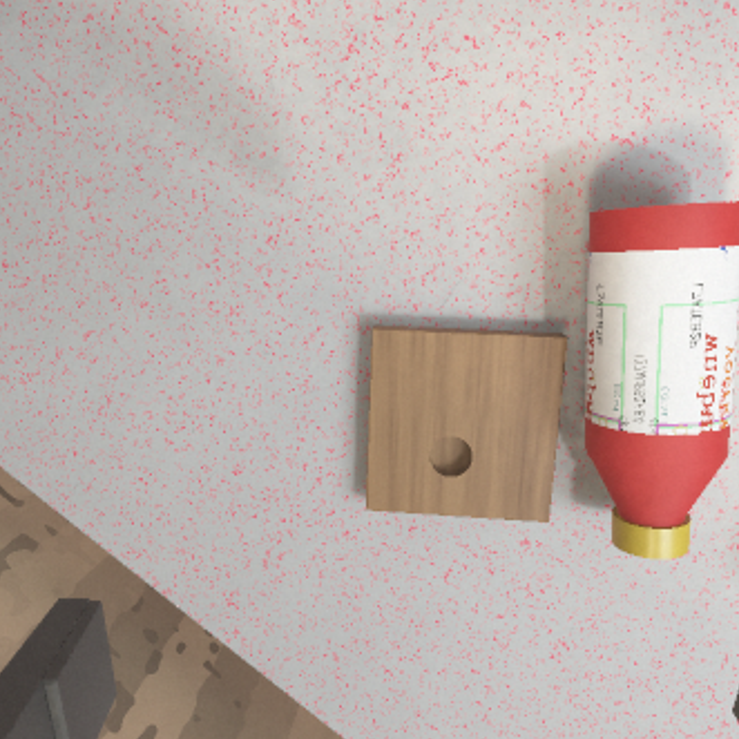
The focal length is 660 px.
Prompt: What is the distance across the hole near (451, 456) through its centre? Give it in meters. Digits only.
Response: 0.019

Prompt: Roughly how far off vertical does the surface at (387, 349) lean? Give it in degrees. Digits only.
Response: 90

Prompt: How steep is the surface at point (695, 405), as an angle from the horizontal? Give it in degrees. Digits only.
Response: 12

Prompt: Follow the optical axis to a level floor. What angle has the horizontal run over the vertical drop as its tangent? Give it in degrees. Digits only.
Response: 12

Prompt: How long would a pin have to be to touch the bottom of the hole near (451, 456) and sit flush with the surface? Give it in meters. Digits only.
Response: 0.008

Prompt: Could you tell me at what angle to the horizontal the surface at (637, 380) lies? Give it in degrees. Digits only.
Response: 33

